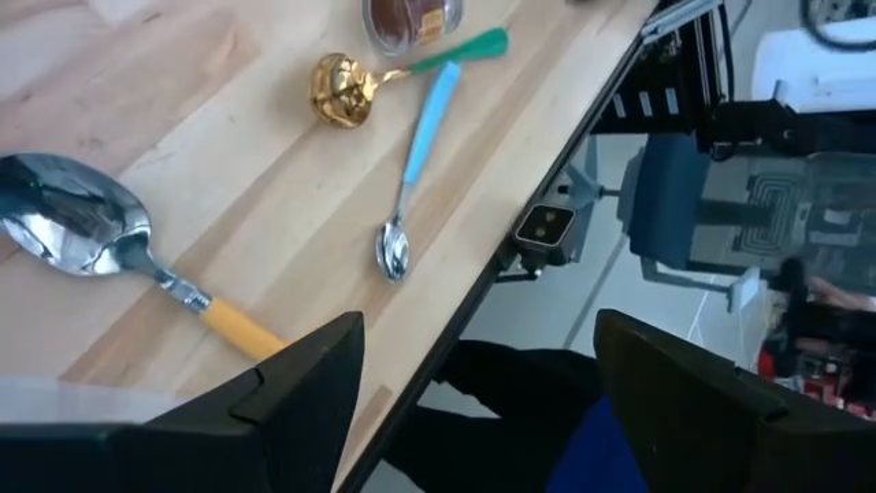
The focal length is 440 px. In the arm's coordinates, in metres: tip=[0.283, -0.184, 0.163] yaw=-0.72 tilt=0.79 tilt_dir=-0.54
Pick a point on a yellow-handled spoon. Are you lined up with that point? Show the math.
Yellow-handled spoon: at (82, 226)
Where the gripper would land if lowered vertically: (226, 234)
Offset right in the image ≈ -0.060 m
Offset up in the image ≈ 0.014 m
Image right, in the arm's axes = (cos(yaw), sin(yaw)) = (cos(-0.72), sin(-0.72)) = (0.752, -0.659)
Image up, in the arm's axes = (-sin(yaw), cos(yaw)) = (0.659, 0.752)
Move = offset right * image right + offset up * image up = -0.060 * (0.752, -0.659) + 0.014 * (0.659, 0.752) = (-0.036, 0.050) m
Target = tip + move = (0.283, -0.184) + (-0.036, 0.050) = (0.247, -0.134) m
Distance to move = sqrt((-0.036)^2 + 0.050^2) = 0.062 m
Lined up (within 0.02 m)? 0.062 >= 0.02, so no
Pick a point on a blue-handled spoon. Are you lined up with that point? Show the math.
Blue-handled spoon: at (418, 149)
Where the gripper would land if lowered vertically: (226, 234)
Offset right in the image ≈ 0.129 m
Offset up in the image ≈ 0.043 m
Image right, in the arm's axes = (cos(yaw), sin(yaw)) = (cos(-0.72), sin(-0.72)) = (0.752, -0.659)
Image up, in the arm's axes = (-sin(yaw), cos(yaw)) = (0.659, 0.752)
Move = offset right * image right + offset up * image up = 0.129 * (0.752, -0.659) + 0.043 * (0.659, 0.752) = (0.125, -0.053) m
Target = tip + move = (0.283, -0.184) + (0.125, -0.053) = (0.408, -0.237) m
Distance to move = sqrt(0.125^2 + (-0.053)^2) = 0.136 m
Lined up (within 0.02 m)? 0.136 >= 0.02, so no
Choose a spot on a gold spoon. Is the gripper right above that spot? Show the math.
Gold spoon: at (341, 89)
Where the gripper would land if lowered vertically: (226, 234)
Offset right in the image ≈ 0.062 m
Offset up in the image ≈ 0.075 m
Image right, in the arm's axes = (cos(yaw), sin(yaw)) = (cos(-0.72), sin(-0.72)) = (0.752, -0.659)
Image up, in the arm's axes = (-sin(yaw), cos(yaw)) = (0.659, 0.752)
Move = offset right * image right + offset up * image up = 0.062 * (0.752, -0.659) + 0.075 * (0.659, 0.752) = (0.096, 0.016) m
Target = tip + move = (0.283, -0.184) + (0.096, 0.016) = (0.379, -0.168) m
Distance to move = sqrt(0.096^2 + 0.016^2) = 0.097 m
Lined up (within 0.02 m)? 0.097 >= 0.02, so no
